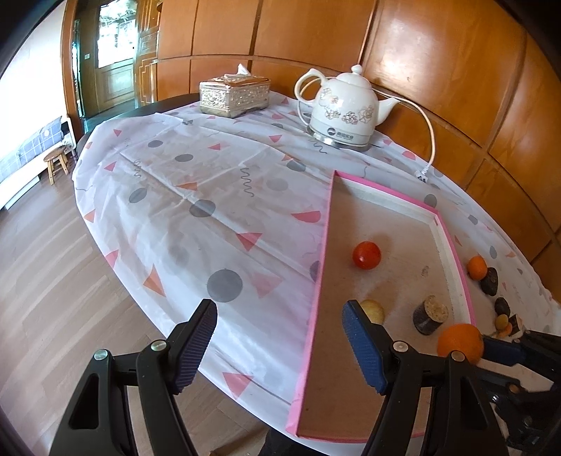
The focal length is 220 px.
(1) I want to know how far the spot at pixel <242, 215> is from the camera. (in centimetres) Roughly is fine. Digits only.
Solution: 24
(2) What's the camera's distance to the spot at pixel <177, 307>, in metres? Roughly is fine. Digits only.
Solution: 0.18
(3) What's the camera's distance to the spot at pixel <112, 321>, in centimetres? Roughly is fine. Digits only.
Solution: 59
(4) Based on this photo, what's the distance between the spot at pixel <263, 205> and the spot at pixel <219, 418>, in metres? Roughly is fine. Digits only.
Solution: 0.63
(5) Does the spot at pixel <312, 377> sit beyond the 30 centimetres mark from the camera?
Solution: No.
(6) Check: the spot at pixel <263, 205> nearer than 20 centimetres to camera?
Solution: No.
